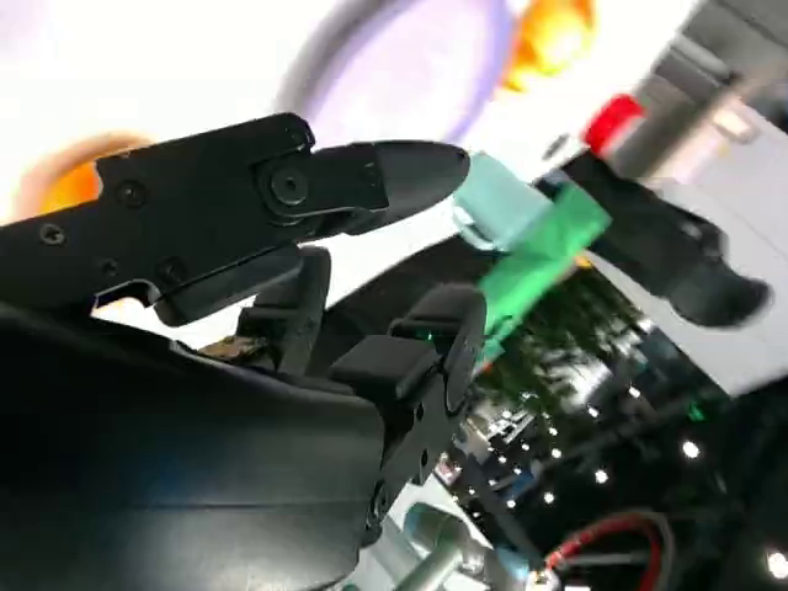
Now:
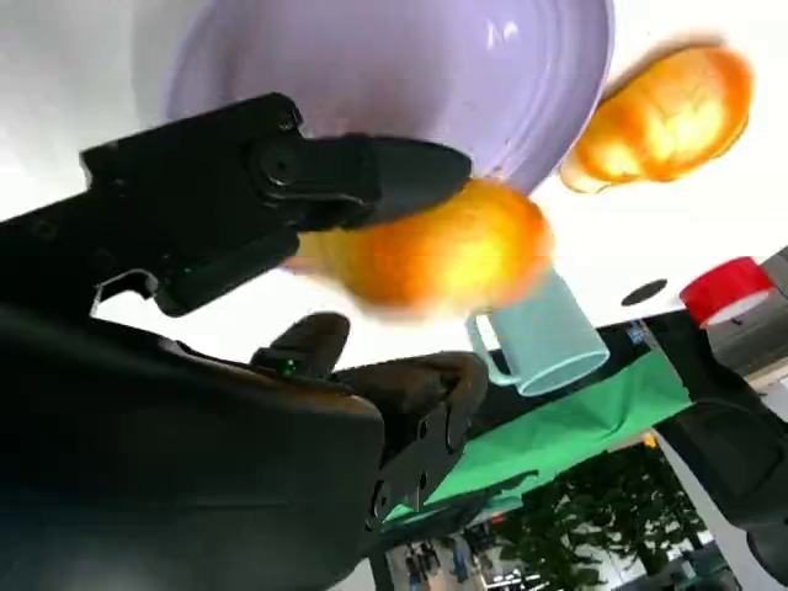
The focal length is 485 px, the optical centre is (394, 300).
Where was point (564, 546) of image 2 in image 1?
[539, 375]
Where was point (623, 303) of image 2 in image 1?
[543, 160]
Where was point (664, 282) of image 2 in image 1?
[566, 137]
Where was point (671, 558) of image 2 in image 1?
[625, 353]
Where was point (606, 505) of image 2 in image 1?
[562, 330]
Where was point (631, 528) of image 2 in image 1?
[588, 341]
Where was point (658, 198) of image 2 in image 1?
[551, 80]
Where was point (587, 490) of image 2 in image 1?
[545, 325]
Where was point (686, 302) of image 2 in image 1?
[585, 142]
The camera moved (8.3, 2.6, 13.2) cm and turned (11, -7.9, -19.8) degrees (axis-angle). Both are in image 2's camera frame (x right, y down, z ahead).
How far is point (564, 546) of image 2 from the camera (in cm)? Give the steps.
Same point in image 1: (539, 375)
Lens distortion: small
Corrected for the turn = (539, 375) rotated by (-11, 7.9, 19.8) degrees = (570, 543)
Shift in x = 570 − 564 = 6 px, too small to triangulate
Depth ≈ 372.5 cm
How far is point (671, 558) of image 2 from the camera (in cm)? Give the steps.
Same point in image 1: (625, 353)
Lens distortion: small
Corrected for the turn = (625, 353) rotated by (-11, 7.9, 19.8) degrees = (675, 557)
Shift in x = 675 − 671 = 4 px, too small to triangulate
Depth ≈ 375.3 cm
